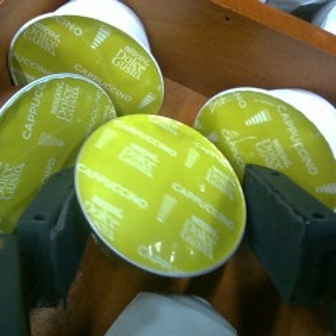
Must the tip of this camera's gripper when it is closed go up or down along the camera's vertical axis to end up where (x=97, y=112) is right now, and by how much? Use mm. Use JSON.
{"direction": "up", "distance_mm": 26}

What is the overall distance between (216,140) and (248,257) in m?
0.053

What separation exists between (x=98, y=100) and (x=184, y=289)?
0.076 metres

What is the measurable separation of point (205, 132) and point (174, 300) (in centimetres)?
5.4

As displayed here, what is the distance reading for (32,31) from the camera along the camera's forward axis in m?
0.086

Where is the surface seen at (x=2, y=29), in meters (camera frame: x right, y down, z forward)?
(-0.050, -0.042, 0.087)

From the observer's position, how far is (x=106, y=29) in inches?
3.37

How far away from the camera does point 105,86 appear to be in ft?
0.330

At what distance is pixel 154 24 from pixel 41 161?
66mm

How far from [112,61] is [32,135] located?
0.034 m

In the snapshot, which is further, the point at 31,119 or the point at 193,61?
the point at 193,61

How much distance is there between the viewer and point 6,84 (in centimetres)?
9.9

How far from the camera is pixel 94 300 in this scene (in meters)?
0.110

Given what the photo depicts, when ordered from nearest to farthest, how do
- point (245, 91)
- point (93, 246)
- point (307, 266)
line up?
point (307, 266) → point (245, 91) → point (93, 246)

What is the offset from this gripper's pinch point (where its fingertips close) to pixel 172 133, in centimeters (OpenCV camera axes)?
(0.4, -1.7, -2.7)

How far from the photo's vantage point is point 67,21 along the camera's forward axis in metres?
0.084

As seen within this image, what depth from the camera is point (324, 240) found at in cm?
6.7

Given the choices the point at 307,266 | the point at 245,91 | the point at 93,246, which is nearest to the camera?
the point at 307,266

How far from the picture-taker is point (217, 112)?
9.4cm

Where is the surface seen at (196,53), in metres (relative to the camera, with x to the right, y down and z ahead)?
(0.011, -0.043, 0.117)

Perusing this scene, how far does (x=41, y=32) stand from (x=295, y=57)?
3.13 inches

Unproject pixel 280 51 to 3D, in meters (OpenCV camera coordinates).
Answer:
(0.036, -0.037, 0.101)

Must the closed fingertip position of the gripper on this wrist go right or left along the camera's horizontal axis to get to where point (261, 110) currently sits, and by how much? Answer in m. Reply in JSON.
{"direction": "right", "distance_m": 0.030}

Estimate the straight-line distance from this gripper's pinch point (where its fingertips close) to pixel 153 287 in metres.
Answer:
0.038

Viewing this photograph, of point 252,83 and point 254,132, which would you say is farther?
point 252,83

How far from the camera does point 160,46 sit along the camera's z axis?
0.121 metres

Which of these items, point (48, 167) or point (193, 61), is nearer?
point (48, 167)
